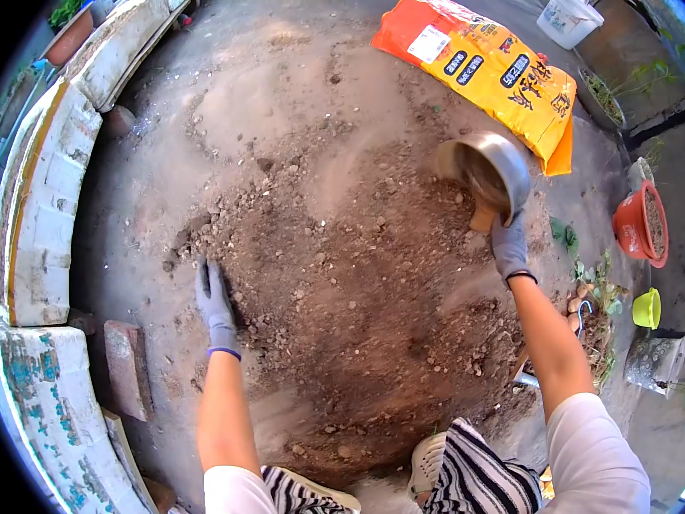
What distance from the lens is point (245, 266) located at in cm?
42.4

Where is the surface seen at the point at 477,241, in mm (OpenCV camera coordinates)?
(297, -34, 527)

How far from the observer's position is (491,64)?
47.4 centimetres

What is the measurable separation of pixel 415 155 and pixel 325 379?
20.07 inches

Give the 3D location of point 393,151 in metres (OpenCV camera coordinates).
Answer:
(0.109, -0.232, 0.538)

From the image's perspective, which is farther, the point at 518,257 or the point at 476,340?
the point at 476,340

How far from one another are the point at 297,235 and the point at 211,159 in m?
0.290

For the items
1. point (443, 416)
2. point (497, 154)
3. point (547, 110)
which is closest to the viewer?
point (497, 154)

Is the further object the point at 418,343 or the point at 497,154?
the point at 418,343

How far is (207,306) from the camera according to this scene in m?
0.414

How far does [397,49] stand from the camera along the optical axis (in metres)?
0.535

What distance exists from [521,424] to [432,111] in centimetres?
86.7

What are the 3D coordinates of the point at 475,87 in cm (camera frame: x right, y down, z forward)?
(33.0, -44.1, 50.8)

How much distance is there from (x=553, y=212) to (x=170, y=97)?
1.171 meters

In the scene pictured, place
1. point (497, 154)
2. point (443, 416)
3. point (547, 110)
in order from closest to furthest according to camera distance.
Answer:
point (497, 154) < point (443, 416) < point (547, 110)

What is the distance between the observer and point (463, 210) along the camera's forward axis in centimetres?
50.0

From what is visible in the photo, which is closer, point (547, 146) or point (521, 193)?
point (521, 193)

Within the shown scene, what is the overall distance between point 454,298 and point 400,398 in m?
0.236

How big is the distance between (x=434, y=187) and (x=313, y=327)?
35.9 cm

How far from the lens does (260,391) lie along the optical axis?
47.5 centimetres

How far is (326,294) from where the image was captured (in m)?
0.466

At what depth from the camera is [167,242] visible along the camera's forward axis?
19.93 inches

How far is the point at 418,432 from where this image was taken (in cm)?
40.9
